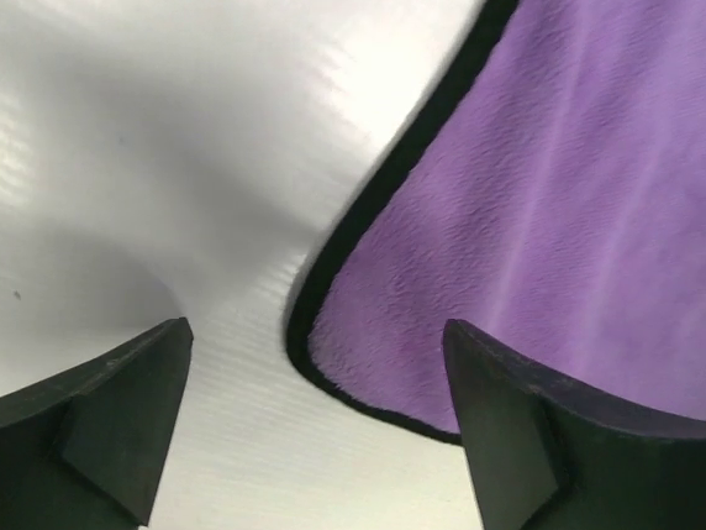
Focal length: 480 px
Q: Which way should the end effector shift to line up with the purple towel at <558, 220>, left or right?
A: right
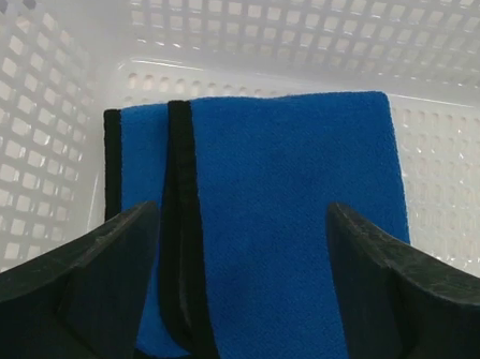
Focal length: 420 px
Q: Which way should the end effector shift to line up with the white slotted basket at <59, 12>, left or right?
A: left
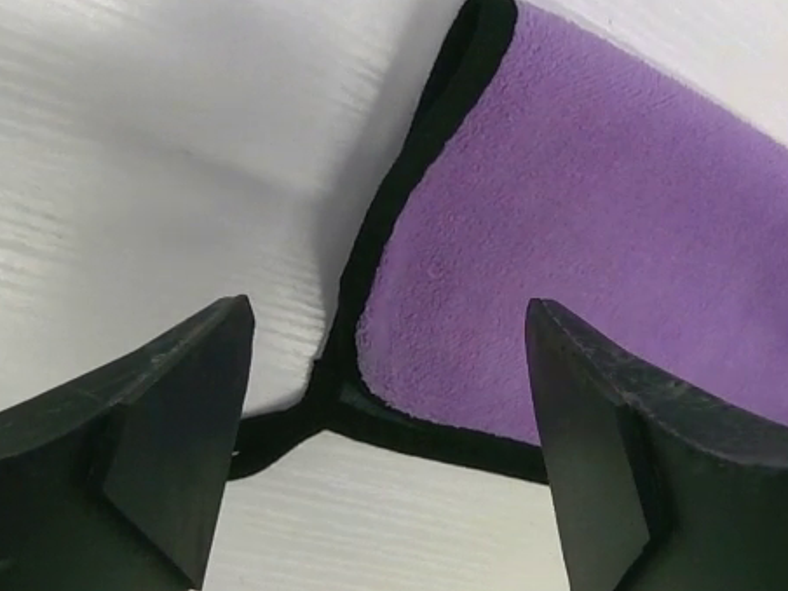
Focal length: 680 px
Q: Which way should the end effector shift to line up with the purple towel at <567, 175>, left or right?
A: right
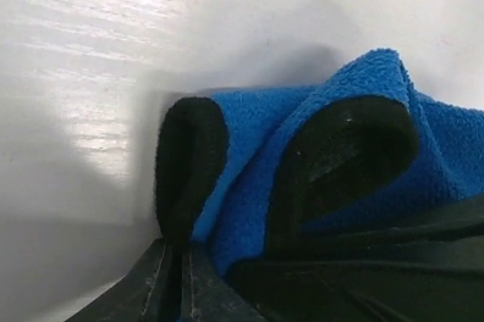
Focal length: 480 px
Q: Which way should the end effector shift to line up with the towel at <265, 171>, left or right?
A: right
